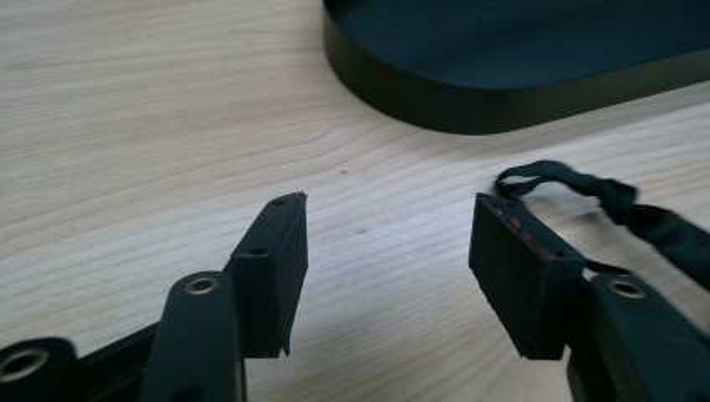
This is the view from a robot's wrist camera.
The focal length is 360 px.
Prompt: Camera-wise, the spot at column 486, row 168 or the spot at column 531, row 377, which is closer? Answer in a sentence.
Response: Of the spot at column 486, row 168 and the spot at column 531, row 377, nearest the camera position is the spot at column 531, row 377.

Prompt: Camera-wise, the spot at column 590, row 200 or the spot at column 583, row 46, which is closer? Answer in a sentence.
Response: Of the spot at column 590, row 200 and the spot at column 583, row 46, nearest the camera position is the spot at column 590, row 200.

Prompt: Camera-wise, the spot at column 71, row 216 or the spot at column 34, row 114, which is closer? Answer in a sentence.
Response: Of the spot at column 71, row 216 and the spot at column 34, row 114, nearest the camera position is the spot at column 71, row 216.

